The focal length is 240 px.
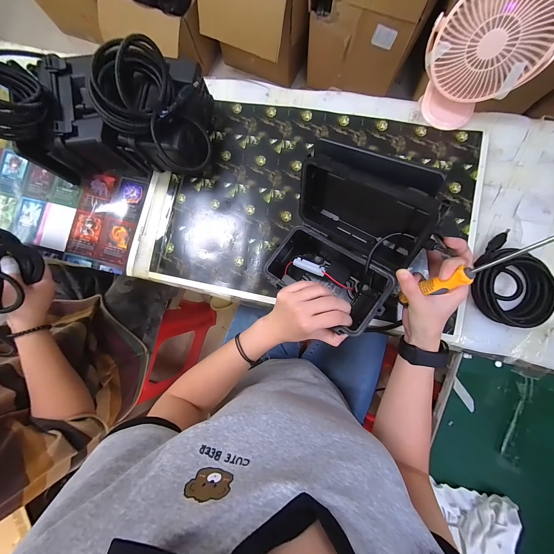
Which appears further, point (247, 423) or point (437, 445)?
point (437, 445)

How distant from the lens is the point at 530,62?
1.153ft

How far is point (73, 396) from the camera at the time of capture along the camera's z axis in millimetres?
398

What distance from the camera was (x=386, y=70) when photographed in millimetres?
998

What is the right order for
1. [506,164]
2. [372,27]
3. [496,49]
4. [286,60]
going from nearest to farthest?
1. [496,49]
2. [506,164]
3. [372,27]
4. [286,60]

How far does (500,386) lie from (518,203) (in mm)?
318

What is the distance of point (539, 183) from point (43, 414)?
2.987ft

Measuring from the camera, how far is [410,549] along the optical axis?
19.2 cm

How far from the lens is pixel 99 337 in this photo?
1.866 feet

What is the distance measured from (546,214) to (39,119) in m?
0.850

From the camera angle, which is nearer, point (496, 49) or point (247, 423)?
point (247, 423)

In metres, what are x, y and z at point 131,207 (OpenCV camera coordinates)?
(-0.295, -0.141, 0.481)

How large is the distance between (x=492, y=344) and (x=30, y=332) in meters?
0.746

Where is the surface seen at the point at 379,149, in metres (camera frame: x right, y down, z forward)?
(0.196, -0.243, 0.452)

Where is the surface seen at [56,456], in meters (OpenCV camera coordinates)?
(-0.309, 0.251, 0.332)

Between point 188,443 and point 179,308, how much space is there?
821 mm

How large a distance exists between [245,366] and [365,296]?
0.225 metres

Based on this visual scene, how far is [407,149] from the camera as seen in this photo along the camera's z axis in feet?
1.459

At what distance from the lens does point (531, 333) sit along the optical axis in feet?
1.287

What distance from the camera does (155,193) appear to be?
485mm

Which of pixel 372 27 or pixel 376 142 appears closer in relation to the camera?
pixel 376 142

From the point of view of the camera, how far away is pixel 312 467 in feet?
0.700

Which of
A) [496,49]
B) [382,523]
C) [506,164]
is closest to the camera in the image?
[382,523]
